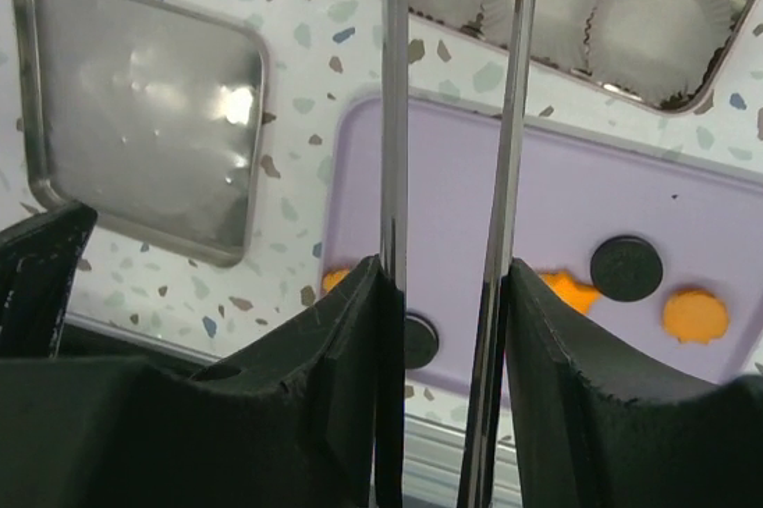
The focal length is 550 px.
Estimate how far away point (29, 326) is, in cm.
22.3
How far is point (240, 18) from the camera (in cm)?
35.7
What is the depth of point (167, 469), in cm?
3.9
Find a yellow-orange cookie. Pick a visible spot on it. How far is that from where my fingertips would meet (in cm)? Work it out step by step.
Where the fingertips would meet: pixel (444, 270), depth ≈ 14.9 cm
Yellow-orange cookie: pixel (696, 318), depth ≈ 35.9 cm
Forward = object depth - fingertip depth = 35.9 - 14.9 = 21.0 cm
Right of the fingertips ≈ 16.4 cm
Down from the fingertips ≈ 5.7 cm
Straight-line distance = √(forward² + right² + down²) = √(21.0² + 16.4² + 5.7²) = 27.2 cm
